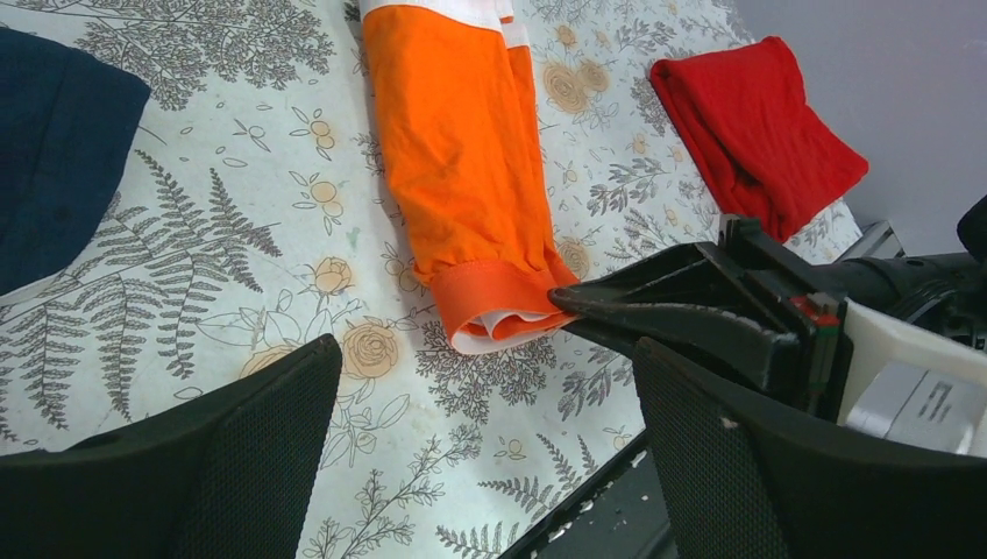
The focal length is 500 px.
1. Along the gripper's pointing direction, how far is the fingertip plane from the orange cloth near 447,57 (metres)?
0.192
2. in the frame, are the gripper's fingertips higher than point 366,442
yes
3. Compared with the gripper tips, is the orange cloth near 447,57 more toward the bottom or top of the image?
top
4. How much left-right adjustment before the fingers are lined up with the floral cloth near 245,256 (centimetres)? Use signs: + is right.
-10.9
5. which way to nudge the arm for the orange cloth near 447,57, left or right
left
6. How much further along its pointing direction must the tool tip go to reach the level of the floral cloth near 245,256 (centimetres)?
6.9
